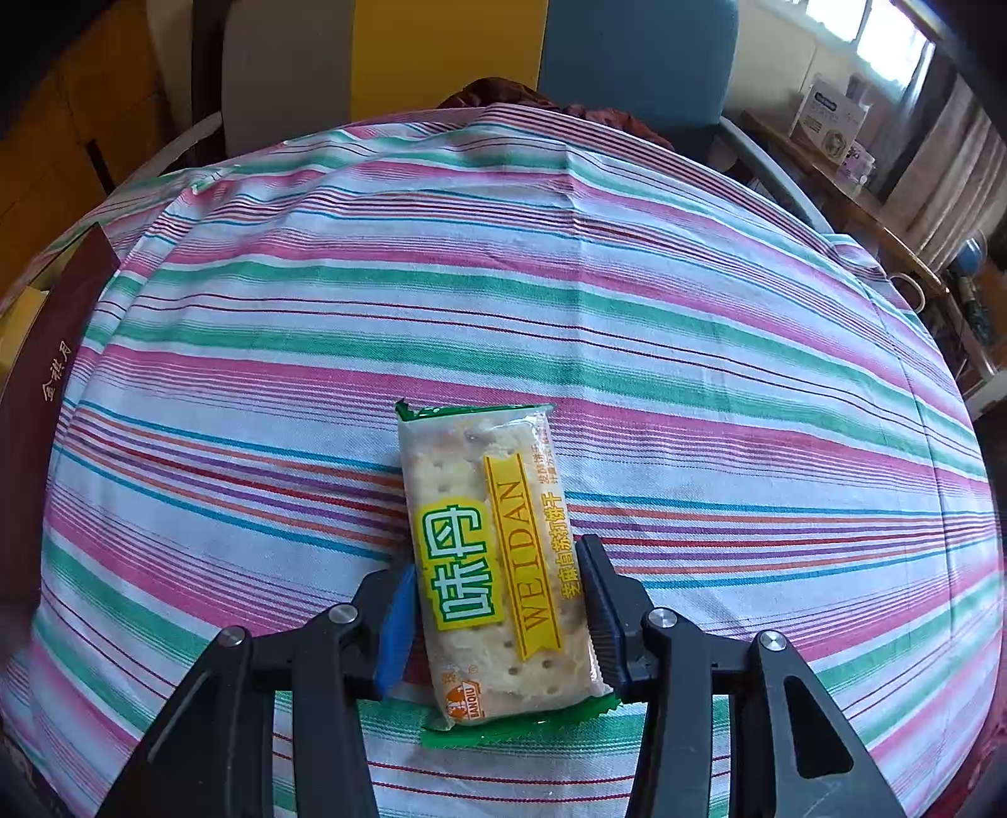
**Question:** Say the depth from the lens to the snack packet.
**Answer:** Approx. 99 millimetres.

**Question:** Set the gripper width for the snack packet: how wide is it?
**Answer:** Approx. 44 millimetres.

